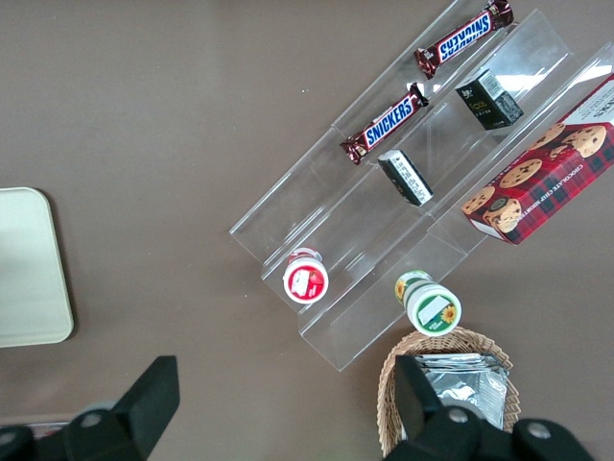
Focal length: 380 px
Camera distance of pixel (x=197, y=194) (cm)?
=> Somewhere near 59.2 cm.
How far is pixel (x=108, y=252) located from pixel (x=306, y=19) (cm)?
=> The distance is about 46.5 cm.
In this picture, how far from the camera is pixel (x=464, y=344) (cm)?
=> Approximately 61.6 cm.
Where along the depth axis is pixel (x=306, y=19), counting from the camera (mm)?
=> About 556 mm from the camera.
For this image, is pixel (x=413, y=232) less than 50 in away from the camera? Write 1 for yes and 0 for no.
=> 1
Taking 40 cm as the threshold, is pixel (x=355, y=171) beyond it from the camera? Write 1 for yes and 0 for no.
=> 1
